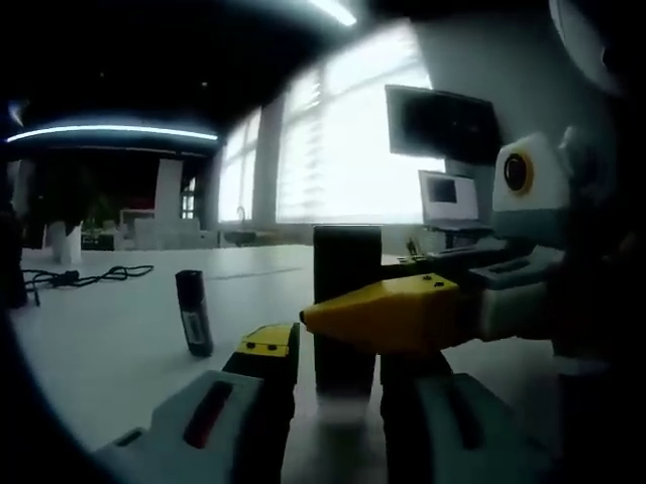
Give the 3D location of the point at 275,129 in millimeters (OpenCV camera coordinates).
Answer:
(-702, -1345, 2459)

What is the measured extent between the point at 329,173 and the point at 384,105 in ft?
2.459

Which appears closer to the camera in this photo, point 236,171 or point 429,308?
point 429,308

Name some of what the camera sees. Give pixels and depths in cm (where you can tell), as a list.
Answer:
- cosmetic bottle [347, 260]: 8.7 cm
- white counter [111, 343]

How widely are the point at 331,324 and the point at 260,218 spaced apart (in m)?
2.753

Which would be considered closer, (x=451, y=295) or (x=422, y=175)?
(x=451, y=295)

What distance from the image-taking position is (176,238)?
1.102 metres

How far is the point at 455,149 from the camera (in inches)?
31.49

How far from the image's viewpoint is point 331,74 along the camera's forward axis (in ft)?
5.764

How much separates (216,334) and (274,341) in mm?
188

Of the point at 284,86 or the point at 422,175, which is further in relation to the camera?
the point at 284,86

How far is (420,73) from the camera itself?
1136 mm

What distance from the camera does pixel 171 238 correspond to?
107.7 centimetres

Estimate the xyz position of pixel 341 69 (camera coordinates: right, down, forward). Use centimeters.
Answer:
(11.6, -163.8, 166.3)

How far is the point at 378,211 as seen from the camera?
148.5cm

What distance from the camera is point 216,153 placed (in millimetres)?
4017

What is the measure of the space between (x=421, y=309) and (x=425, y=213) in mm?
919

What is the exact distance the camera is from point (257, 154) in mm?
2753
